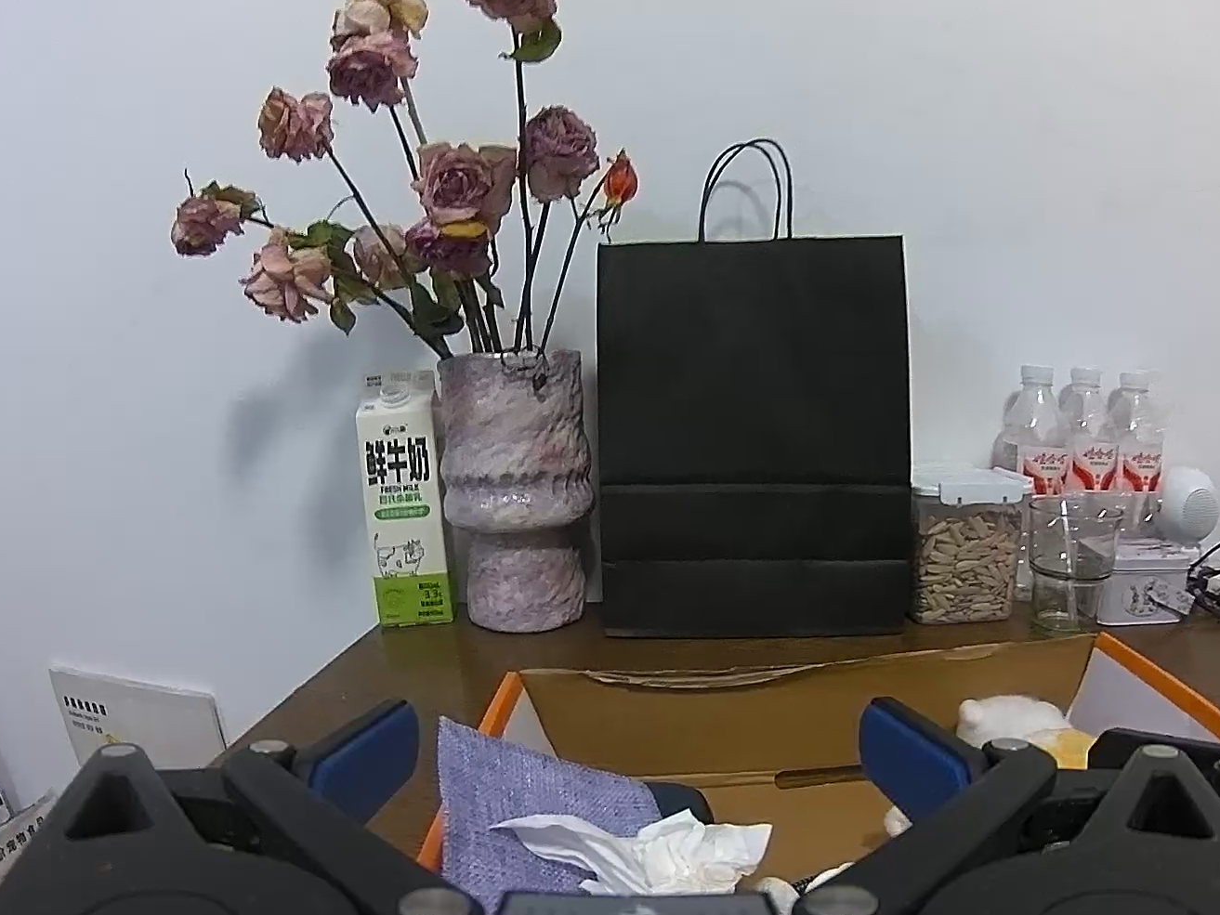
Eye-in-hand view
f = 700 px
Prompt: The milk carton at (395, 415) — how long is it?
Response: 23.7 cm

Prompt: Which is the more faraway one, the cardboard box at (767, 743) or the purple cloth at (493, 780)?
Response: The cardboard box

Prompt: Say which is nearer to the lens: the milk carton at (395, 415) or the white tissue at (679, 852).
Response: The white tissue

